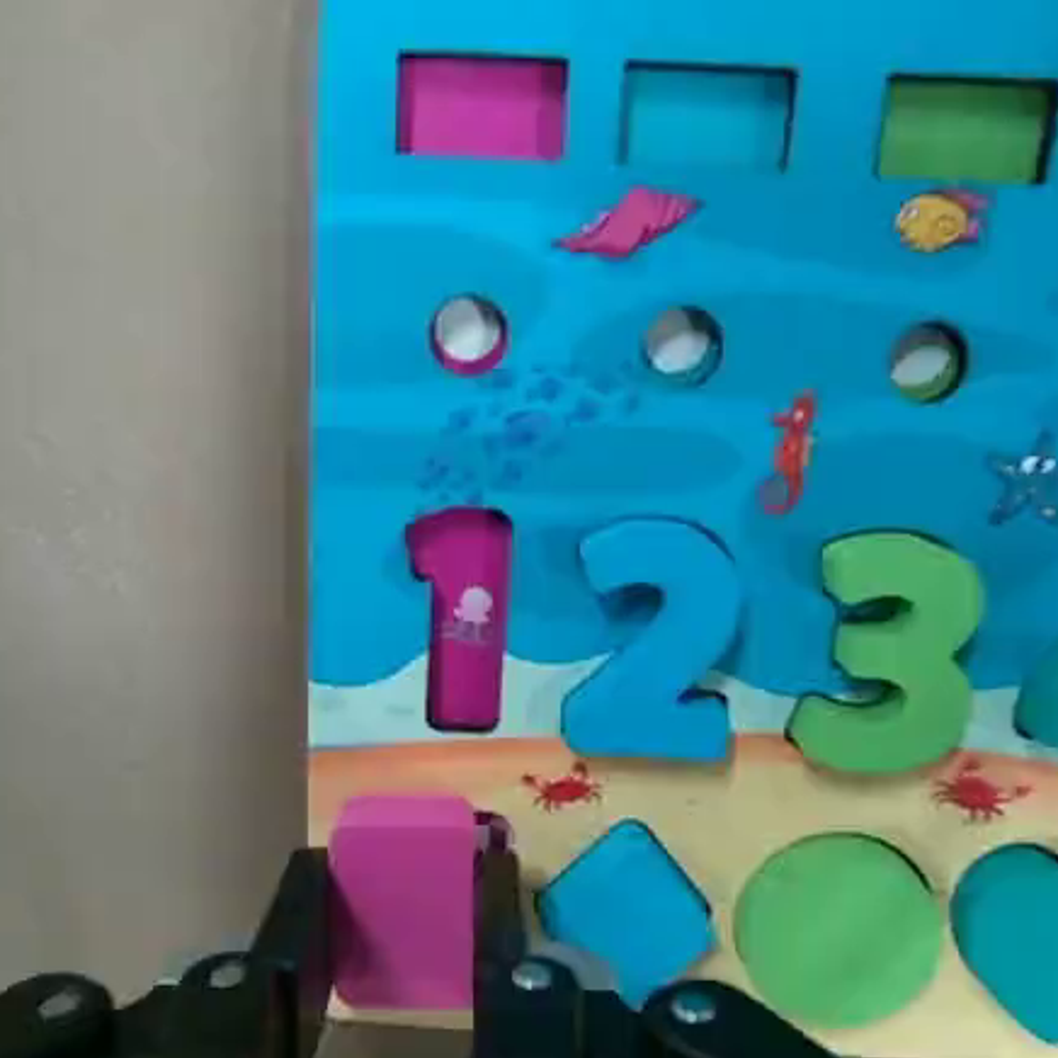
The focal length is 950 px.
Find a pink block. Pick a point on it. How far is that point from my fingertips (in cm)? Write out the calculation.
Where the fingertips would meet: pixel (408, 901), depth ≈ 15.6 cm
Pink block: pixel (404, 899), depth ≈ 13.9 cm
Ahead = object depth - fingertip depth = 13.9 - 15.6 = -1.7 cm
Right of the fingertips ≈ 0.0 cm
Down from the fingertips ≈ -0.6 cm
Distance = sqrt(ahead^2 + right^2 + down^2) = sqrt((-1.7)^2 + 0.0^2 + (-0.6)^2) = 1.8 cm
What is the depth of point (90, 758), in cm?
17.4
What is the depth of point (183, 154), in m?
0.15
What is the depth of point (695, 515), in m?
0.15
